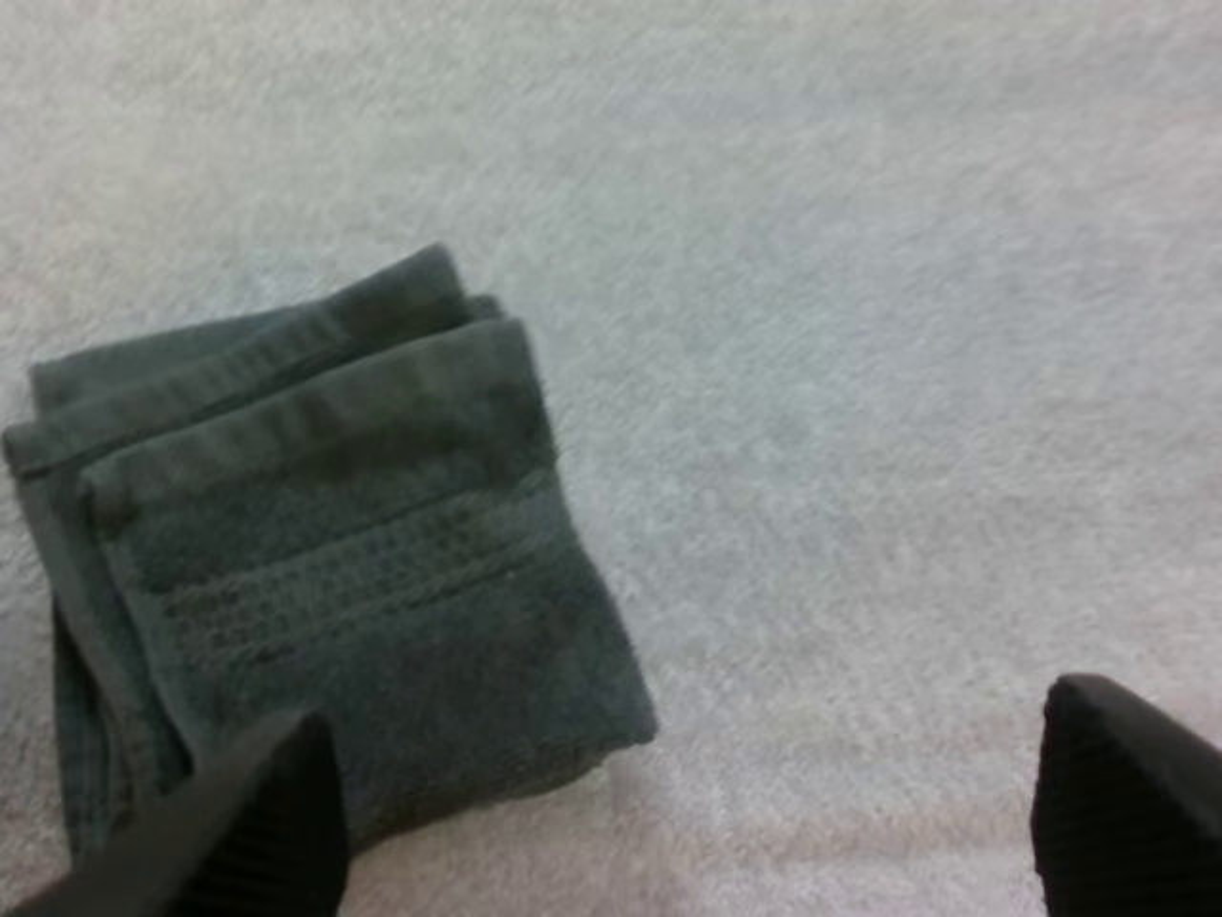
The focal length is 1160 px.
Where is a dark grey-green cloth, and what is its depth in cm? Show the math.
Position in the image: (294, 507)
Opposite edges: (226, 322), (380, 836)
Size in the image = √((380 − 226)² + (836 − 322)²) = 537 px
Actual size ≈ 15.9 cm
Distance = focal length × actual size / size in the image = 1160 × 15.9 / 537 = 34.3 cm
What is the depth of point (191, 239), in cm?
39.9
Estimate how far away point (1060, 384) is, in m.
0.419
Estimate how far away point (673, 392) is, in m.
0.403
